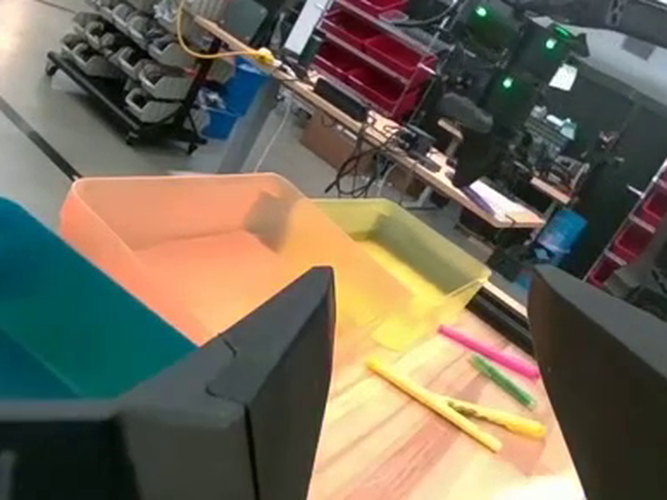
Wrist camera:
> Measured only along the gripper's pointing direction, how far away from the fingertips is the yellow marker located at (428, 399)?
Approximately 30.8cm
